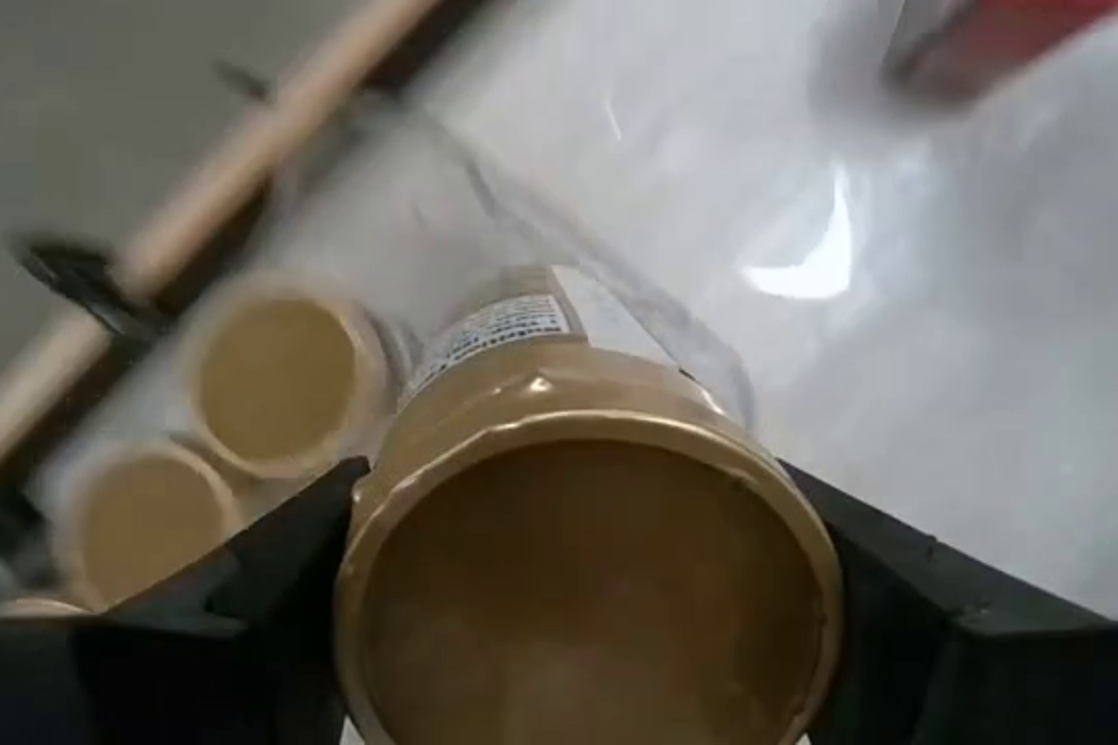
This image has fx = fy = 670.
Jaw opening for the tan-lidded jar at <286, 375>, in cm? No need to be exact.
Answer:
roughly 6 centimeters
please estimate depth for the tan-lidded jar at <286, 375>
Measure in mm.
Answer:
206 millimeters, roughly.
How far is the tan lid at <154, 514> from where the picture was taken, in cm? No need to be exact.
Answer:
Close to 21 centimeters.
